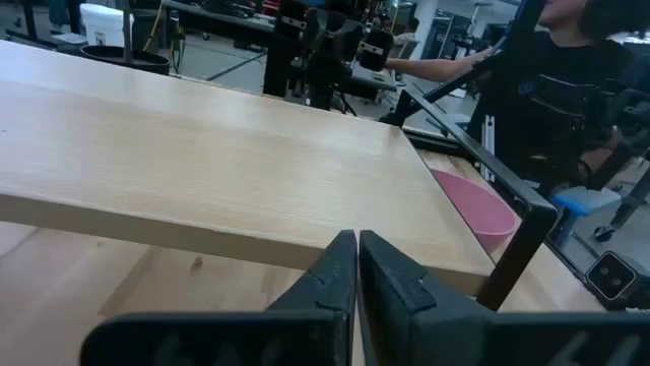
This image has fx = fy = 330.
- Determine the axial distance between the fingertips and the pink bowl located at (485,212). Answer in a sentence.
- Projected onto the approach axis, the distance from the fingertips to the pink bowl comes to 283 mm.
- how far is the pink bowl off the gripper centerline, left or right? Answer in a sentence.
- The horizontal offset in the image from the tool tip to the pink bowl is 189 mm to the right.
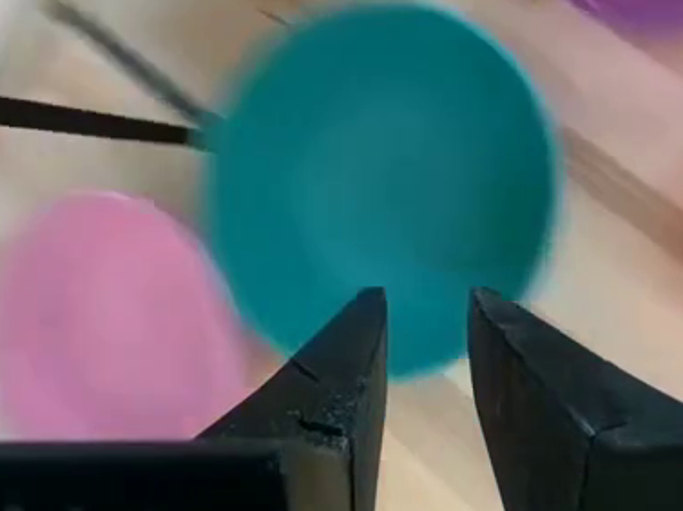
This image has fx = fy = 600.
- Determine the axial distance between the fingertips and the teal bowl located at (379,185). Answer in a sentence.
- Projected onto the approach axis, the distance from the fingertips to the teal bowl located at (379,185) comes to 182 mm.
- how far is the pink bowl located at (115,350) off the gripper centerline, left or right? Answer in a sentence.
- The horizontal offset in the image from the tool tip to the pink bowl located at (115,350) is 164 mm to the left.
